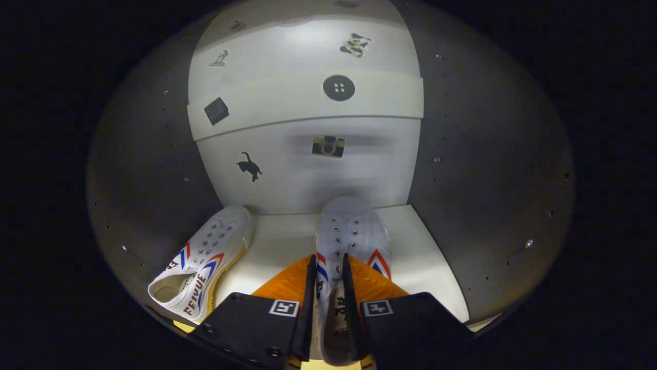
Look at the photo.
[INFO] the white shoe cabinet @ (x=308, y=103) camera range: 7.6 inches
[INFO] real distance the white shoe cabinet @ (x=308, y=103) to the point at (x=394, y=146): 5.7 inches
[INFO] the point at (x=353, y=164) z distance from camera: 10.0 inches
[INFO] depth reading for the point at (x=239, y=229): 8.7 inches
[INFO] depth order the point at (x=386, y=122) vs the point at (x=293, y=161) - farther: The point at (x=293, y=161)
